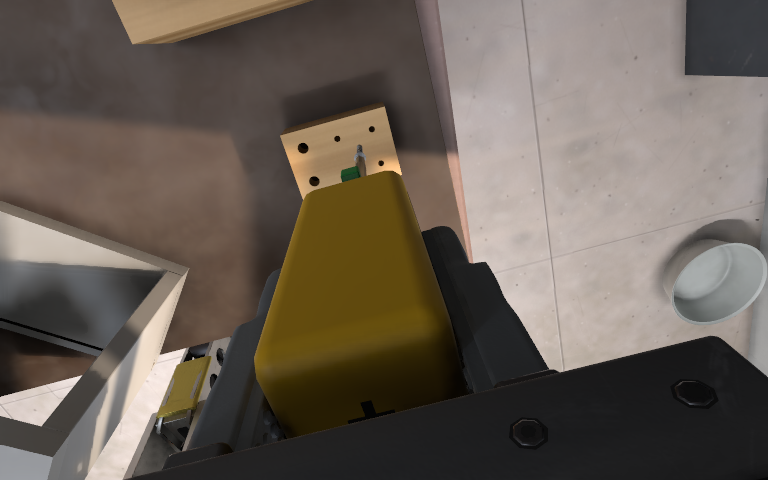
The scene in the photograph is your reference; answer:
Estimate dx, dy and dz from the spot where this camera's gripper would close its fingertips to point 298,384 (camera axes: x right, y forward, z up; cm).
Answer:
(-1.1, -6.5, -1.7)

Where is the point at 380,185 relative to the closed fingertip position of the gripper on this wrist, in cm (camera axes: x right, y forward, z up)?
(0.5, 0.8, 3.1)

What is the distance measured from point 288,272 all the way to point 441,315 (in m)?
0.047

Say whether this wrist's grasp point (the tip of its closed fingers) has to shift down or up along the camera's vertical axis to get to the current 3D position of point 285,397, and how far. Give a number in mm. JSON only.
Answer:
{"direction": "down", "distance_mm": 20}

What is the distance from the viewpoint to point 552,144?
52.33 inches

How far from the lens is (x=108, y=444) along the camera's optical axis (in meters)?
1.724

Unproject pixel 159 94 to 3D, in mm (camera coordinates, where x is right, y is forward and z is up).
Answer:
(-191, 376, 124)

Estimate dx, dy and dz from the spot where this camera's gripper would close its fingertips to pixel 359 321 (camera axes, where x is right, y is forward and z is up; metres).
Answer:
(0.001, -0.064, -0.005)

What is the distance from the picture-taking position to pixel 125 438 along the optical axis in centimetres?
171.7

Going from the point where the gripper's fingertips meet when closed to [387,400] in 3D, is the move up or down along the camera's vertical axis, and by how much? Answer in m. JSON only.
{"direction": "down", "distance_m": 0.022}

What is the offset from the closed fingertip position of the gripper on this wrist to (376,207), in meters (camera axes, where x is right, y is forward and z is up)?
(0.004, -0.011, 0.022)

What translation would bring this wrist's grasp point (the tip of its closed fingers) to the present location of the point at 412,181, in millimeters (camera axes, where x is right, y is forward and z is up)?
(33, 269, 67)

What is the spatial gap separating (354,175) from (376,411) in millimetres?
114

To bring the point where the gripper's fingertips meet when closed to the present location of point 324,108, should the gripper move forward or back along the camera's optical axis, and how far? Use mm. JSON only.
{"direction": "forward", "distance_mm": 237}

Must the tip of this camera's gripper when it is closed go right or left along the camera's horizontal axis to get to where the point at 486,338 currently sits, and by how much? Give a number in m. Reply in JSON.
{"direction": "right", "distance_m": 0.027}

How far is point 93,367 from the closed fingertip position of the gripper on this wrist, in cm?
25.7

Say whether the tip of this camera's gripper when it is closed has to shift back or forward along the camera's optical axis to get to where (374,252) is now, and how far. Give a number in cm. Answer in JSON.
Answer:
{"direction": "back", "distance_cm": 3.9}

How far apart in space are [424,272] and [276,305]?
1.39 inches

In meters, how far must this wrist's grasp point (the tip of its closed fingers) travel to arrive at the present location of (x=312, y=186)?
0.247

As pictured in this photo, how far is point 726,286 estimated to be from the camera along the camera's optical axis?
1.552m
